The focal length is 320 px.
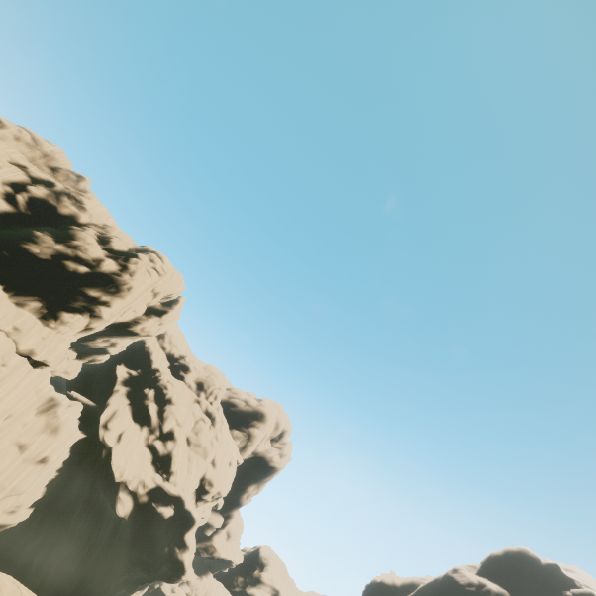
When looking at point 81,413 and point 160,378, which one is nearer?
point 81,413

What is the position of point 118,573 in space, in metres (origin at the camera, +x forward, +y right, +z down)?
(35.25, -19.88, 30.68)

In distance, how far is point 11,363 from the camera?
27.8m

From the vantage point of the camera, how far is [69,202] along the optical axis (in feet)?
138

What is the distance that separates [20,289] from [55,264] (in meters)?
3.89

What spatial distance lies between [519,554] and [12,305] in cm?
9726

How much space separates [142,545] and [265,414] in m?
43.3

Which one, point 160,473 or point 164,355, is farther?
point 164,355

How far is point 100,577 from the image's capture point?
34.0 m

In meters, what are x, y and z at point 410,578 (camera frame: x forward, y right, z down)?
(74.17, 27.03, 67.23)

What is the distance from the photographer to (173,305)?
162 ft

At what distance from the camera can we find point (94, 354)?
48.6 m

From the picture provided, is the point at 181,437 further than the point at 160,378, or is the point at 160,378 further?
the point at 160,378

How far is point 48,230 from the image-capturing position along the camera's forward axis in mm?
35786

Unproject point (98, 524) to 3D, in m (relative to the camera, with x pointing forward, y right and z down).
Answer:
(36.67, -22.88, 26.10)

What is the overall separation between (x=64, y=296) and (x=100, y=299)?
128 inches

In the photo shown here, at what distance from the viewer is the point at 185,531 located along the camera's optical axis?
38409 mm

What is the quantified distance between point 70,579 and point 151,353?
33.1 metres

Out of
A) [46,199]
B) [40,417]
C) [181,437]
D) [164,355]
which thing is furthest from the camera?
[164,355]

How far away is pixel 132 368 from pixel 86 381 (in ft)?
22.3

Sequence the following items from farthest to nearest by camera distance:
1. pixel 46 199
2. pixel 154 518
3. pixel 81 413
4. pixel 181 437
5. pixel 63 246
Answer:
pixel 181 437, pixel 81 413, pixel 46 199, pixel 154 518, pixel 63 246

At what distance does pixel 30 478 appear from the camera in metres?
31.6

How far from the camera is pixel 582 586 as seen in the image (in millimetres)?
58784
